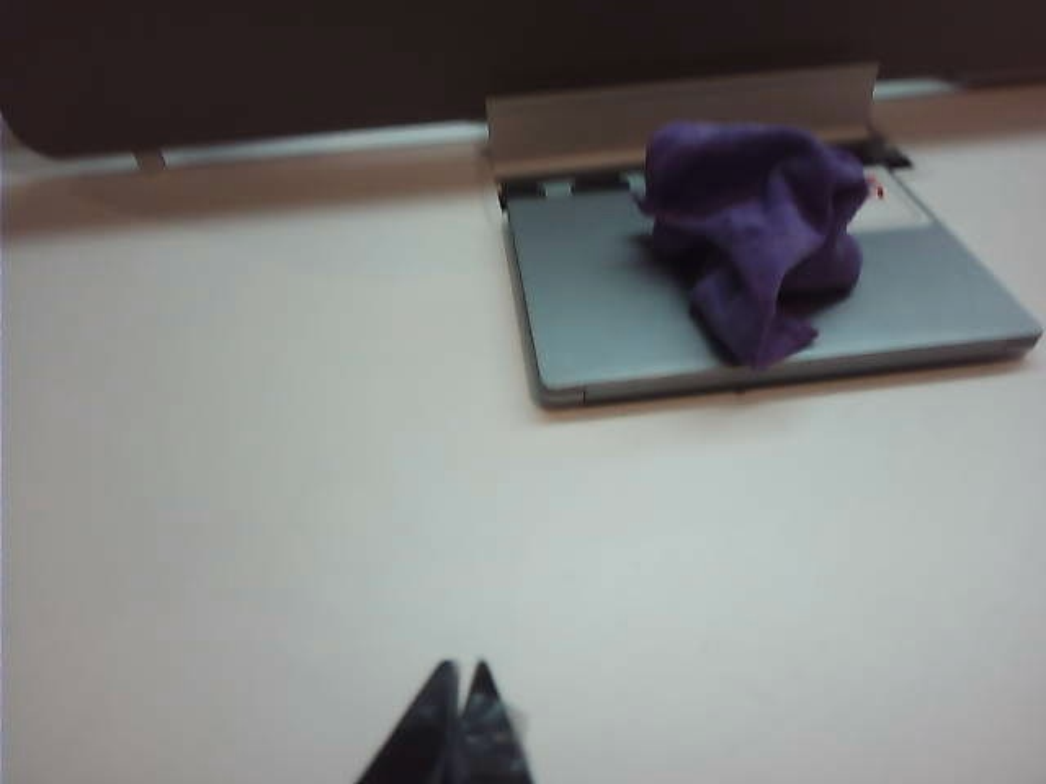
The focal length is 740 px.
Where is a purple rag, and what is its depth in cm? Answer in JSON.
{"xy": [749, 200], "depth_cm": 47.8}
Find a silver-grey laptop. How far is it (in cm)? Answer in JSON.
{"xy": [612, 327], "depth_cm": 48.6}
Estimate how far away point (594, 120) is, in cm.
68.4
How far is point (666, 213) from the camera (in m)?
0.52
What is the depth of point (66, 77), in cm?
62.2
